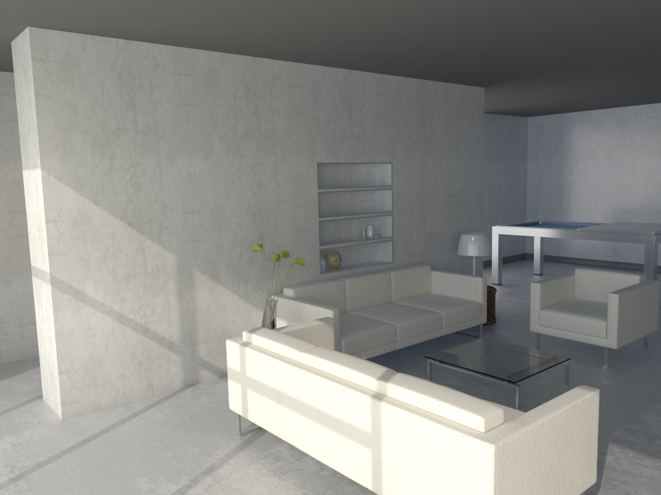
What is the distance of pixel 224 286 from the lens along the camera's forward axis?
4.48 meters

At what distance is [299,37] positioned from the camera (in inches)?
154

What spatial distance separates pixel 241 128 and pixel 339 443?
105 inches

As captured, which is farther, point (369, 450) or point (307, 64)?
point (307, 64)

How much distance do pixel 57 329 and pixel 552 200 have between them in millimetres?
8298

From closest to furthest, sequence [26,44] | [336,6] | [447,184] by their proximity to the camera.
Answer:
[336,6]
[26,44]
[447,184]

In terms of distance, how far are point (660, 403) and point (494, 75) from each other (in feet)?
10.9

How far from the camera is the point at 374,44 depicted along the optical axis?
4.19m

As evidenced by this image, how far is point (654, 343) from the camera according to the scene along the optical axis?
509 centimetres

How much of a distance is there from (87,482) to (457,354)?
2.64m

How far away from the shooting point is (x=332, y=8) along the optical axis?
10.7 ft

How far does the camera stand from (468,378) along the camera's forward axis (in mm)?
4356

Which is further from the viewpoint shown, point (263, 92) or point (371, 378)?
point (263, 92)

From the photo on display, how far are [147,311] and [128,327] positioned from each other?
0.17 meters

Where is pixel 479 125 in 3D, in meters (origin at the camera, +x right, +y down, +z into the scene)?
(1.66, -1.37, 6.41)

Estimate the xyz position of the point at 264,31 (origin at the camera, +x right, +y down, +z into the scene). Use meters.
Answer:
(-0.43, -1.41, 3.72)

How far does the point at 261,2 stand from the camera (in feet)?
10.2

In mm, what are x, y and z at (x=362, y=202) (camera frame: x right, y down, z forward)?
(315, -449, 5649)

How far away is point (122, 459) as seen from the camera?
3.21m

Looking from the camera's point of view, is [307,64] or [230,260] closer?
[230,260]

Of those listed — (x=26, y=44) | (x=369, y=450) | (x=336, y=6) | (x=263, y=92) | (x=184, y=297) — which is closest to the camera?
(x=369, y=450)

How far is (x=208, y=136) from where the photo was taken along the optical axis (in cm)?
430

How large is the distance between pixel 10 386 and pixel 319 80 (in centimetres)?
350
